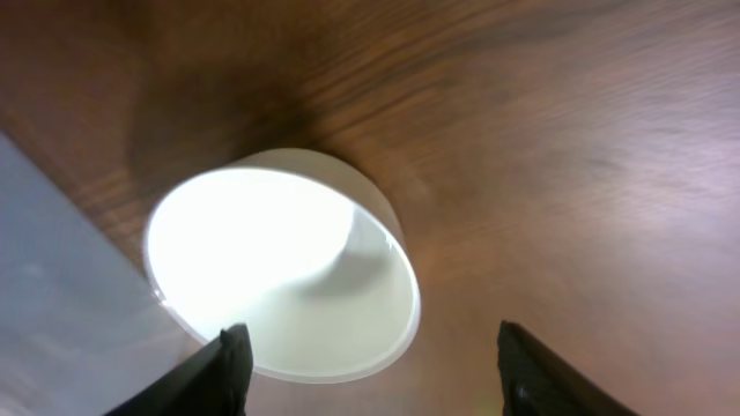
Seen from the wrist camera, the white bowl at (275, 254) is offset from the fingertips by 50 millimeters left.
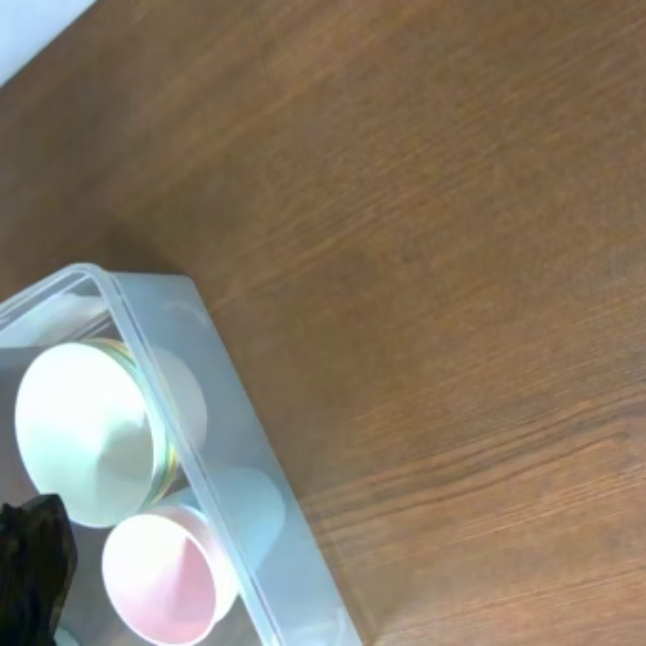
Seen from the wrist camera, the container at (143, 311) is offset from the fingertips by 134 millimeters left.
